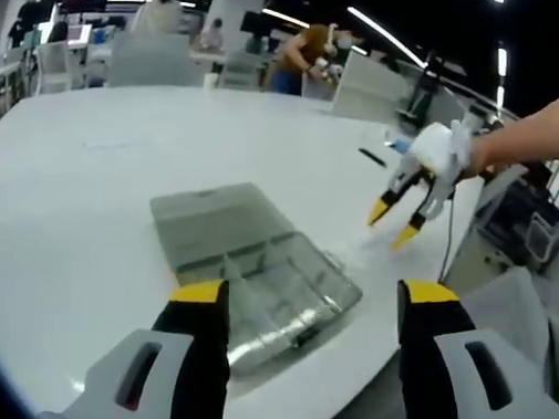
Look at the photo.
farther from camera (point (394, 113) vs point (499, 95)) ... point (499, 95)
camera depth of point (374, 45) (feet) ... 12
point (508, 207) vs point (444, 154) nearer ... point (444, 154)
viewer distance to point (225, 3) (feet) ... 10
